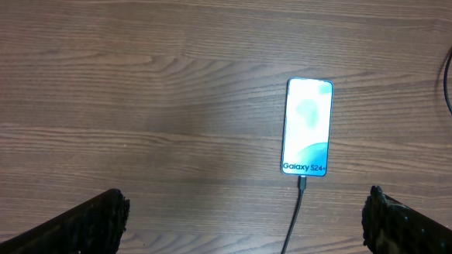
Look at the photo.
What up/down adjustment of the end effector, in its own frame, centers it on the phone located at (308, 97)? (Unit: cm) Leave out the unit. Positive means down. 8.4
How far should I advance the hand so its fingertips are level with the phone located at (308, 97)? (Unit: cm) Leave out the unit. 31.3
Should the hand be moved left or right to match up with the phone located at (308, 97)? right
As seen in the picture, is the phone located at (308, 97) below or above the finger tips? above
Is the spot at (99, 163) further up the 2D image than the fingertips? yes
